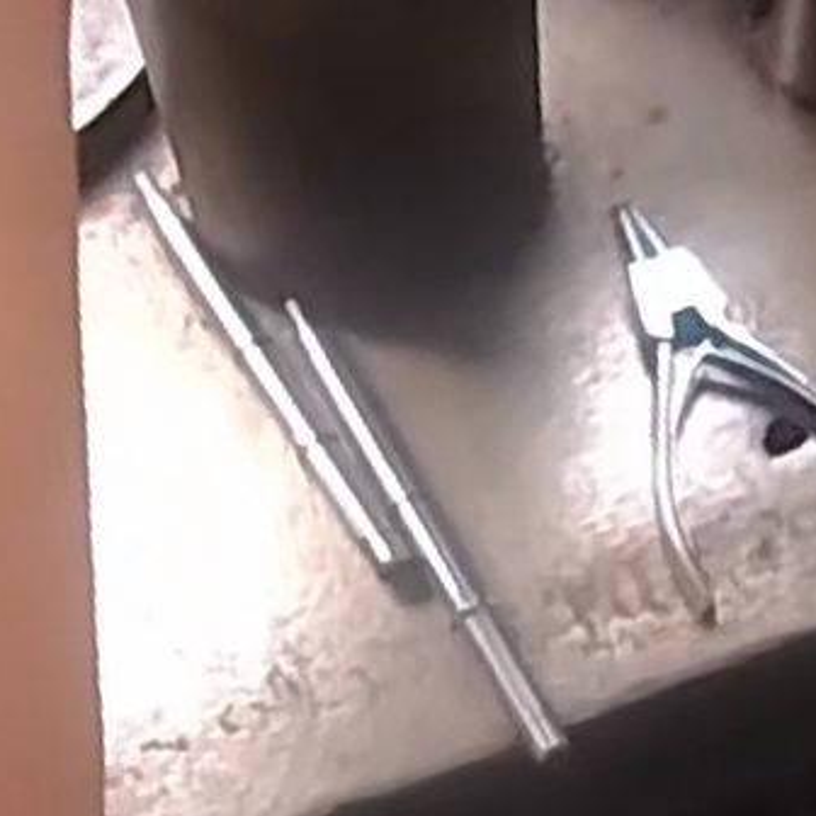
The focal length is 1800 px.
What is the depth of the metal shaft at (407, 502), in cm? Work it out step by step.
Opposite edges: (292, 302), (553, 754)
Actual span ~ 14.9 cm
Apparent span = sqrt((553 - 292)**2 + (754 - 302)**2) = 522 px
Depth = focal length * actual span / apparent span = 1800 * 14.9 / 522 = 51.4 cm
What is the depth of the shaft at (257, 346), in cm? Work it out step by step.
Opposite edges: (140, 170), (399, 566)
Actual span ~ 14.2 cm
Apparent span = sqrt((399 - 140)**2 + (566 - 170)**2) = 473 px
Depth = focal length * actual span / apparent span = 1800 * 14.2 / 473 = 54.0 cm
